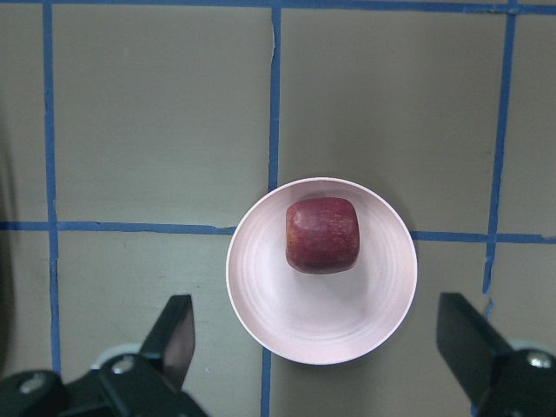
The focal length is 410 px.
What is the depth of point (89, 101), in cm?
42.8
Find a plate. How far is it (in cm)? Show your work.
Position in the image: (311, 319)
Edges: (227, 271), (416, 271)
Apparent size = 416 − 227 = 189 px
True size ≈ 19.6 cm
Depth = focal length × true size ÷ apparent size = 410 × 19.6 ÷ 189 = 42.5 cm
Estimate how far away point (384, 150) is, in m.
0.432
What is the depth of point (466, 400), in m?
0.463
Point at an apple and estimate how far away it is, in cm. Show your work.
Position in the image: (321, 225)
Edges: (322, 197), (322, 274)
Apparent size = 274 − 197 = 77 px
True size ≈ 7.1 cm
Depth = focal length × true size ÷ apparent size = 410 × 7.1 ÷ 77 = 37.8 cm
